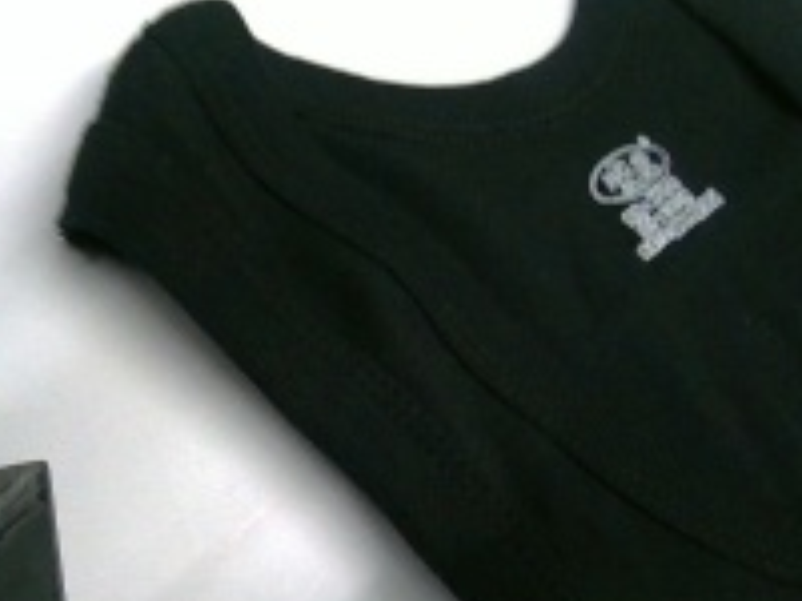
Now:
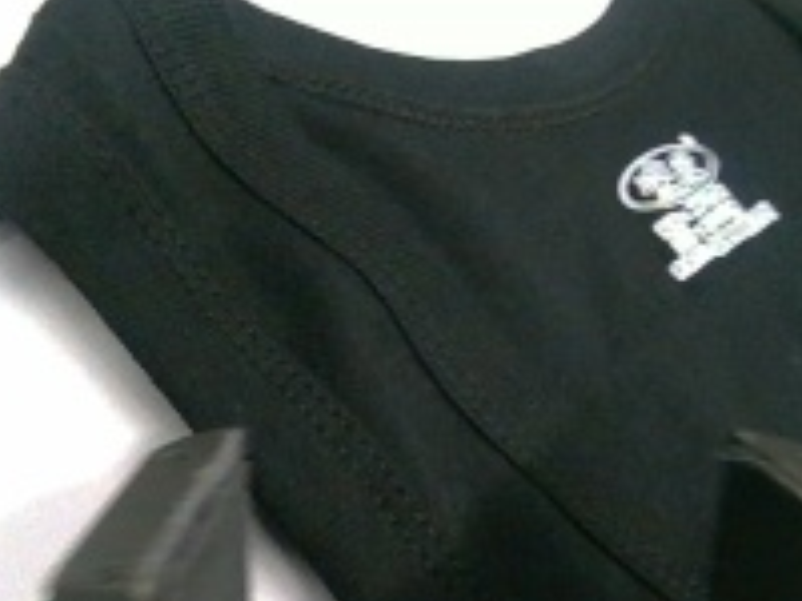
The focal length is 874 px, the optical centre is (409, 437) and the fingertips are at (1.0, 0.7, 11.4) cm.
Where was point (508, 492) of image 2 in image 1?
[521, 439]
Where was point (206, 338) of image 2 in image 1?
[274, 328]
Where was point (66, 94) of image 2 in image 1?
[147, 140]
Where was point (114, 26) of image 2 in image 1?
[175, 80]
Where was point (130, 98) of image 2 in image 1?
[195, 139]
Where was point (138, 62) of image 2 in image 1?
[196, 109]
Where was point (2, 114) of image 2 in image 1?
[99, 160]
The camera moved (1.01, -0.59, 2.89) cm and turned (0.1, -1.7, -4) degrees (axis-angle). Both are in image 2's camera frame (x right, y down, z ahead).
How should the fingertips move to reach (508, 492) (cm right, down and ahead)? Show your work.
Same point in image 1: (521, 439)
Lens distortion: small
With the camera's turn undone = (521, 439) rotated by (-0.1, 1.7, 4) degrees = (547, 449)
Shift in y = 449 - 492 = -43 px
Pixels from centre = 449 - 437 = 12 px
Depth = (focal length * move down - pixels from centre * move ahead) / shift = (874 * (-0.59) - 12 * 2.89) / (-43) = (-515.66 - 34.68) / (-43) = -550.34 / (-43) = 12.8 cm
Right of the camera = (x - centre x) * depth / focal length = (508 - 409) * 12.8 / 874 = 1.4 cm
Down from the camera = (y - centre y) * depth / focal length = (492 - 437) * 12.8 / 874 = 0.8 cm
Offset = (right, down, depth) - fingertips = (1.4, 0.8, 12.8) - (1.0, 0.7, 11.4) = (0.4, 0.1, 1.4) cm
Between the fingers? maybe
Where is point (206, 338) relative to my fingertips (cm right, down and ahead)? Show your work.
Same point in image 1: (274, 328)
Lens distortion: small
With the camera's turn undone = (274, 328) rotated by (-0.1, 1.7, 4) degrees = (308, 322)
Shift in x = 308 - 206 = 102 px
Pixels from centre = 308 - 409 = -101 px
Depth = (focal length * move right - pixels from centre * move ahead) / shift = (874 * 1.01 - (-101) * 2.89) / 102 = (882.74 - (-291.89)) / 102 = 1174.63 / 102 = 11.5 cm
Right of the camera = (x - centre x) * depth / focal length = (206 - 409) * 11.5 / 874 = -2.7 cm
Down from the camera = (y - centre y) * depth / focal length = (338 - 437) * 11.5 / 874 = -1.3 cm
Offset = (right, down, depth) - fingertips = (-2.7, -1.3, 11.5) - (1.0, 0.7, 11.4) = (-3.7, -2.0, 0.1) cm
Between the fingers? no
